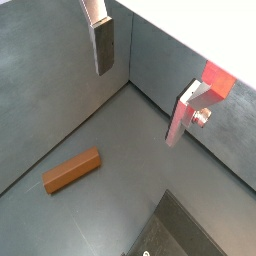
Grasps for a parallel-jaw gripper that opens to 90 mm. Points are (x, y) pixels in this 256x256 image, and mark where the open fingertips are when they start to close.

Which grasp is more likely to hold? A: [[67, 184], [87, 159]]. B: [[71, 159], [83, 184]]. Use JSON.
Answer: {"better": "B", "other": "too_narrow"}

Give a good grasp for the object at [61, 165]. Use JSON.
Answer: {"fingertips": [[62, 160], [88, 187]]}

